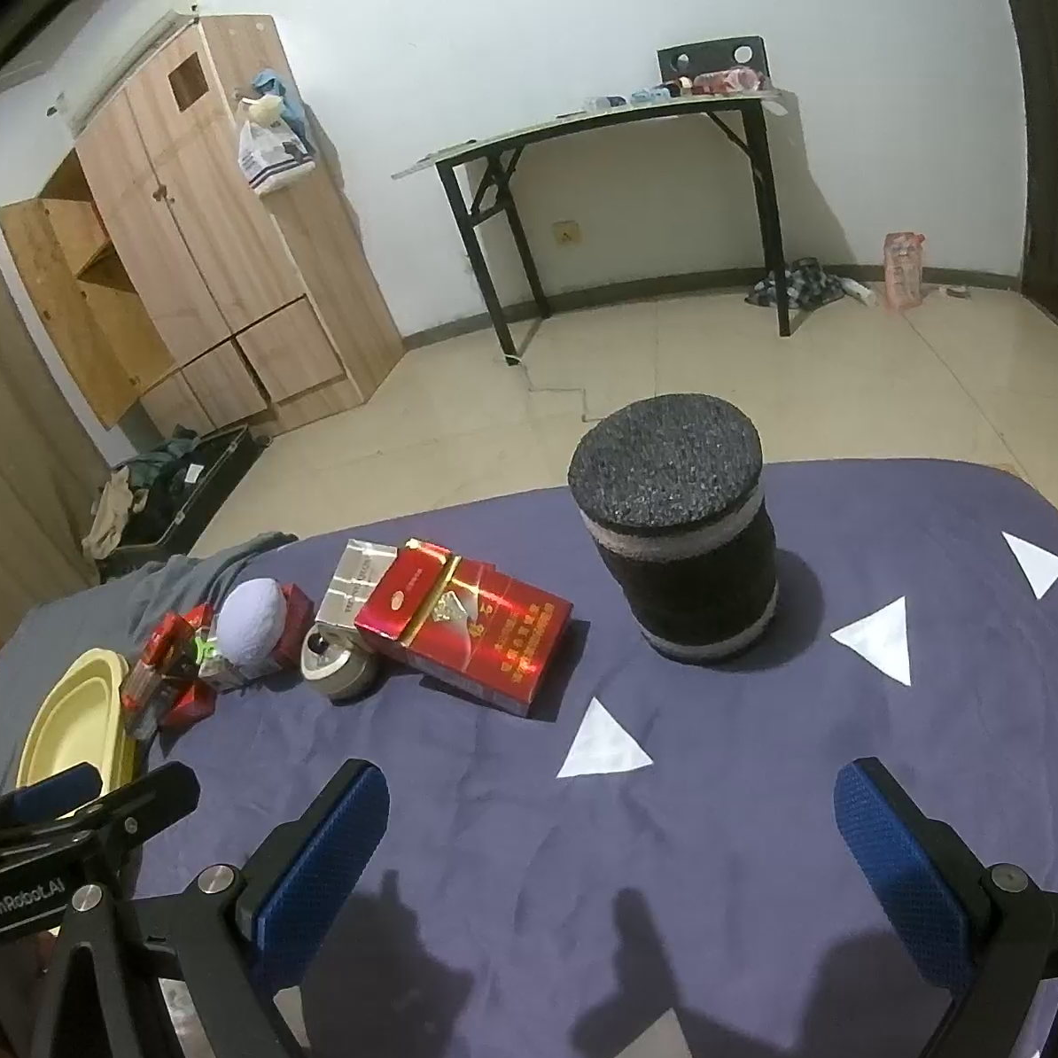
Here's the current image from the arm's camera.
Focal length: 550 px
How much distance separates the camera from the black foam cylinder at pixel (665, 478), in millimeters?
190 mm.
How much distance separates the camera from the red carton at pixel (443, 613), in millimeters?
260 mm.
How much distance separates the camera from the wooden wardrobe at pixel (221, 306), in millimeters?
1504 mm.
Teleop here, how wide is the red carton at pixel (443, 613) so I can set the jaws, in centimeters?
6 cm.
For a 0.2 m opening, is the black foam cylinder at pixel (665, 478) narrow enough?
Yes.
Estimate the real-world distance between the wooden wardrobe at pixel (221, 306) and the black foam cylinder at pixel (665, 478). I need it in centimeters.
218 cm.
